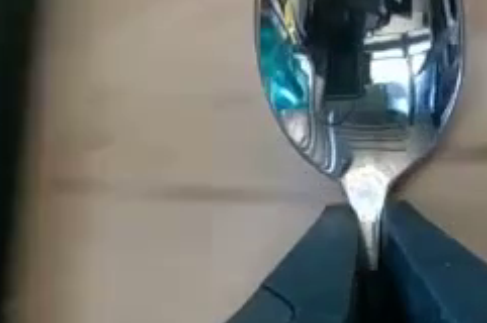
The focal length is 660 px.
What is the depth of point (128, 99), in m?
0.131
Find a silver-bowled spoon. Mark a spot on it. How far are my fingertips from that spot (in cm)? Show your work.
Where the fingertips would meet: pixel (374, 237), depth ≈ 11.0 cm
Silver-bowled spoon: pixel (356, 37), depth ≈ 10.4 cm
Ahead = object depth - fingertip depth = 10.4 - 11.0 = -0.6 cm
Right of the fingertips ≈ -0.3 cm
Down from the fingertips ≈ -3.3 cm
Straight-line distance = √(ahead² + right² + down²) = √((-0.6)² + (-0.3)² + (-3.3)²) = 3.4 cm
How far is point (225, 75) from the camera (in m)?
0.125
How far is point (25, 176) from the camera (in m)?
0.137
